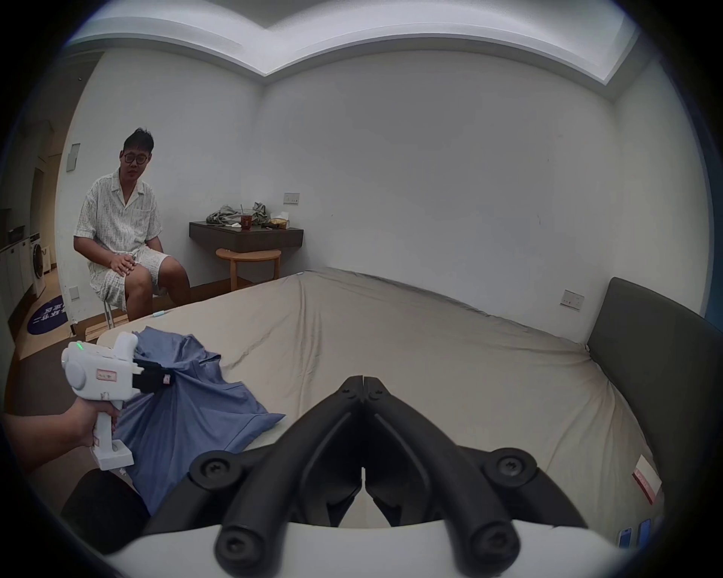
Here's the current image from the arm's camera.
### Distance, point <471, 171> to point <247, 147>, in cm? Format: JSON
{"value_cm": 212.2}

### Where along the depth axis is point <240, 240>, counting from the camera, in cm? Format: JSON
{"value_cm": 118.2}

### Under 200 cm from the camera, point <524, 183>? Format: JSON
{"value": true}

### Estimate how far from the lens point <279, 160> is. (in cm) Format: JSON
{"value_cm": 161.8}

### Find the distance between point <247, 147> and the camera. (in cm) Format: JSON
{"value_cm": 171.9}

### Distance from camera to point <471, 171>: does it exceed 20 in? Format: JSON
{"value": true}

